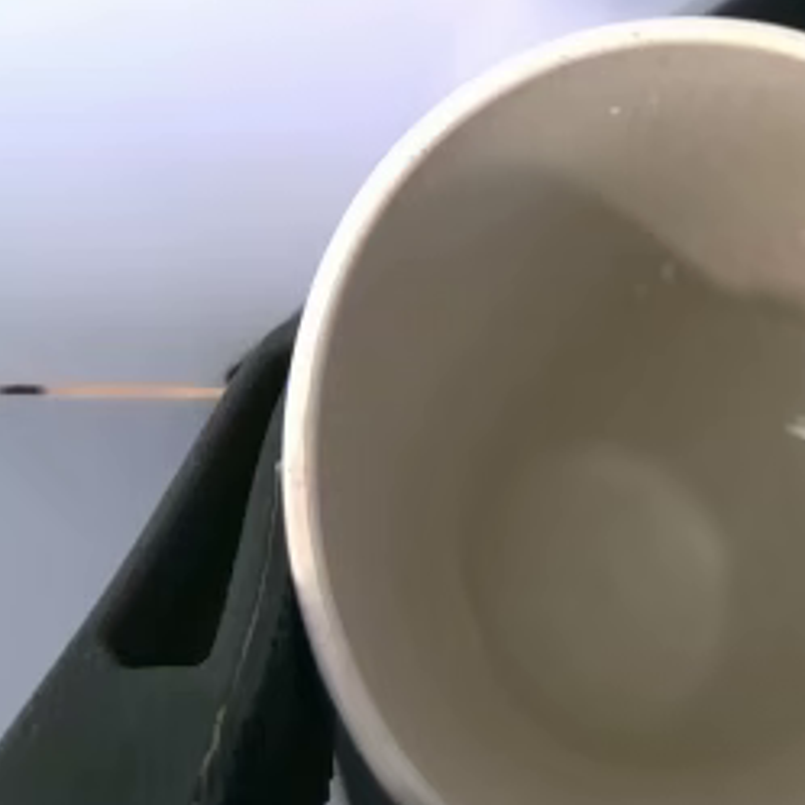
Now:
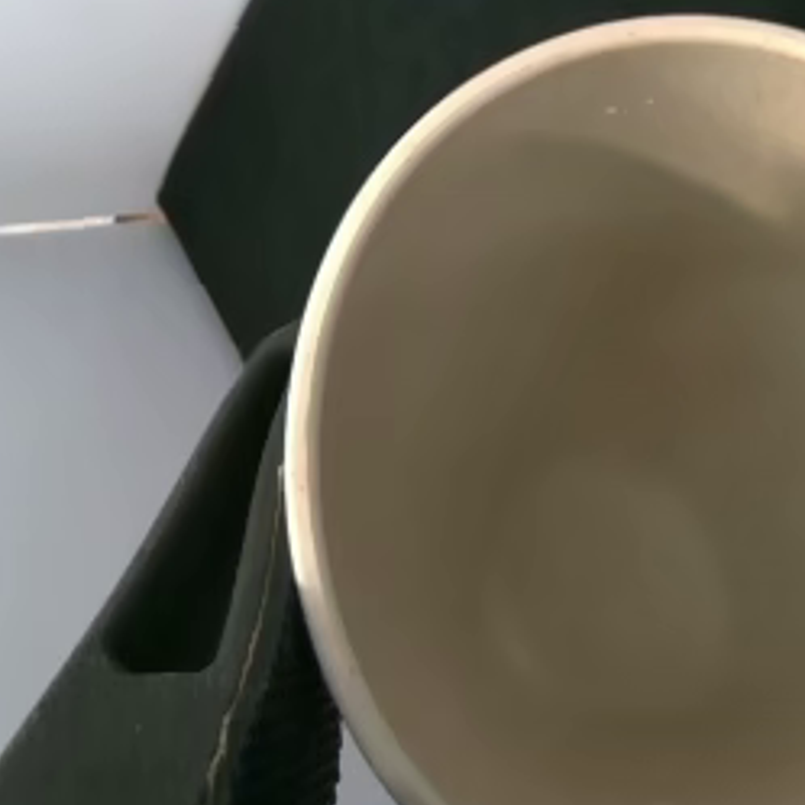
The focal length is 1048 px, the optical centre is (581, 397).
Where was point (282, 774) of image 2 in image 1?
on the gripper
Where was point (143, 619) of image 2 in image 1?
on the gripper
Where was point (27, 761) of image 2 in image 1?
on the gripper
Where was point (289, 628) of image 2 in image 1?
on the gripper
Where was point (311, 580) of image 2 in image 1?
on the gripper
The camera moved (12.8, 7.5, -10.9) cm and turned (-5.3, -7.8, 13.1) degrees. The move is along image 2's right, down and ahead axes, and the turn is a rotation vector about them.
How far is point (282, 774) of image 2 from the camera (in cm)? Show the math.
Same point in image 1: it moves with the camera, so can't triangulate
Depth by eye ~ 8.0 cm
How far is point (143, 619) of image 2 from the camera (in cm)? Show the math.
Same point in image 1: it moves with the camera, so can't triangulate
Depth by eye ~ 8.2 cm
